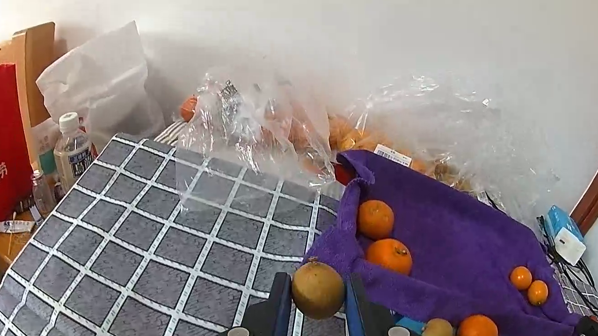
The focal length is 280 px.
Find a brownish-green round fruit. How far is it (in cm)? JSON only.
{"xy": [317, 287], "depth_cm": 10.4}
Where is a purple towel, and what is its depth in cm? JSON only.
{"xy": [466, 248], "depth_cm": 32.3}
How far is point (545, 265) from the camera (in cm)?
30.7
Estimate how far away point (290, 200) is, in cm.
28.8
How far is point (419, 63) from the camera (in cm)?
40.6
